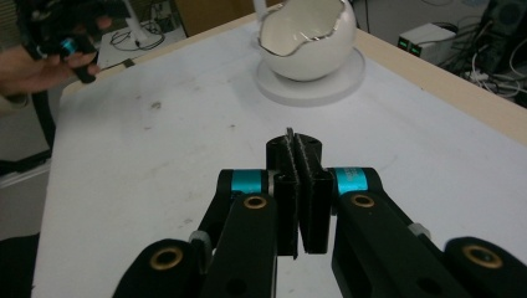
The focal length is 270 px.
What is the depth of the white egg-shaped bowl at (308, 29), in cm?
37.3
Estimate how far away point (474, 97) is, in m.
0.355
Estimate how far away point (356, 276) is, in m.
0.067
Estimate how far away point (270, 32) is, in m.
0.396
